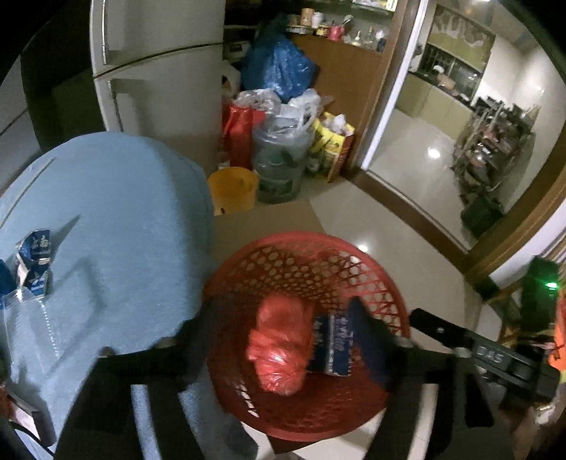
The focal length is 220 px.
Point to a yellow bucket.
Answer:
(232, 189)

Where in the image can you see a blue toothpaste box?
(334, 343)

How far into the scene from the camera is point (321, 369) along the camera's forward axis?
0.788 ft

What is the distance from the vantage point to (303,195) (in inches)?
44.24

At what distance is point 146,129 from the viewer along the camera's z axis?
62.7 centimetres

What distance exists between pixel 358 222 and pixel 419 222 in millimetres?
455

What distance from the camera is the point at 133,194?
225 millimetres

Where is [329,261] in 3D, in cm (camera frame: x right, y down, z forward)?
(6.8, 2.7, 30.4)

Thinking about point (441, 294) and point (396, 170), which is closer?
point (441, 294)

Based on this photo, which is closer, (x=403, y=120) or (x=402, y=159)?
(x=402, y=159)

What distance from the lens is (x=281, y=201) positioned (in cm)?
105.6

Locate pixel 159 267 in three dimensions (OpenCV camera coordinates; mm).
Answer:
(-114, 23, 178)

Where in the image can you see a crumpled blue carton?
[35,262]

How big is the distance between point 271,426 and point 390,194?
55.50 inches

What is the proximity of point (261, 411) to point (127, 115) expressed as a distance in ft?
2.89

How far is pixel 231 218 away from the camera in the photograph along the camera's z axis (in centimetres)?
43.1

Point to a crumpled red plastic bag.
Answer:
(279, 350)

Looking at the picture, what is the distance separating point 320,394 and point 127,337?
8.72 inches

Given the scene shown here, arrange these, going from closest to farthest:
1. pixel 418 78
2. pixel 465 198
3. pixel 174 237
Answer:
1. pixel 174 237
2. pixel 465 198
3. pixel 418 78

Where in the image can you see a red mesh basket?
(354, 258)

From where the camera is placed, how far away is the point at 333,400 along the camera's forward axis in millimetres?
200

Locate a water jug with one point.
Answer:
(279, 163)

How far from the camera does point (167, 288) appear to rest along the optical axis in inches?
6.64
